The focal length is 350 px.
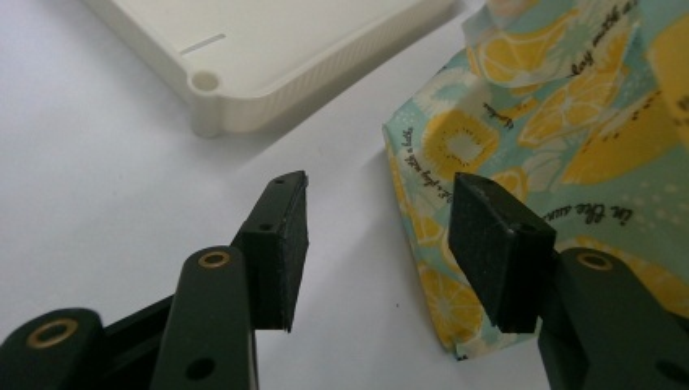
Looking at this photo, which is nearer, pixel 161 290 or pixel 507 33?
pixel 161 290

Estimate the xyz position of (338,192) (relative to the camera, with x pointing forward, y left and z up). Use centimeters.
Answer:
(21.6, 0.3, 0.2)

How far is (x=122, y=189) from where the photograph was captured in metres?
0.17

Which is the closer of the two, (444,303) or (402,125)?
(444,303)

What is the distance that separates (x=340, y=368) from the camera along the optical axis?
0.568ft

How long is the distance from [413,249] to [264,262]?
0.14 m

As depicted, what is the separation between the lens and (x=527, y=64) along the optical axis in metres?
0.18

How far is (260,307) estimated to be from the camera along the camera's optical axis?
0.08 m

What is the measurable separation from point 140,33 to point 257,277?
6.54 inches

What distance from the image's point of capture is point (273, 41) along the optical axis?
0.25 m

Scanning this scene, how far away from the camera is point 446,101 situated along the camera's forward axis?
0.20 metres

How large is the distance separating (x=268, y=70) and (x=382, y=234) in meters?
0.13

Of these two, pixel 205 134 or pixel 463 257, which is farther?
pixel 205 134

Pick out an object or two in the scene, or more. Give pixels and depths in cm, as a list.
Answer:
- tray (268, 98): 18.7 cm

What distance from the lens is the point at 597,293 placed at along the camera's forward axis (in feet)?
0.20

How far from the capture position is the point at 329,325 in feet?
0.59

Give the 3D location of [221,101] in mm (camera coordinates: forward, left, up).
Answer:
(176, 61, 47)

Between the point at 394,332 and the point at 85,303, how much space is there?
14.6cm
